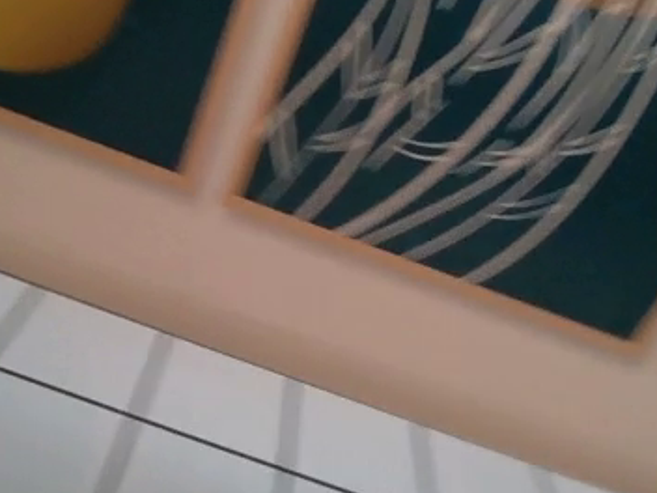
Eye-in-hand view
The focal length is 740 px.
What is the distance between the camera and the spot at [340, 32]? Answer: 18.6 inches
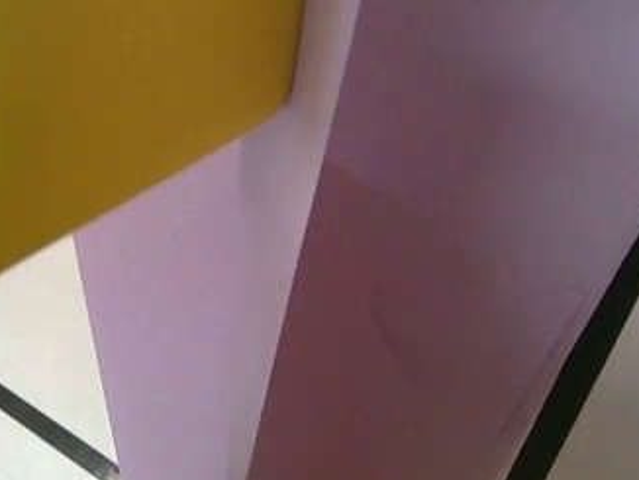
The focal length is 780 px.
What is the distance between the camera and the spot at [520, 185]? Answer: 3.7 inches
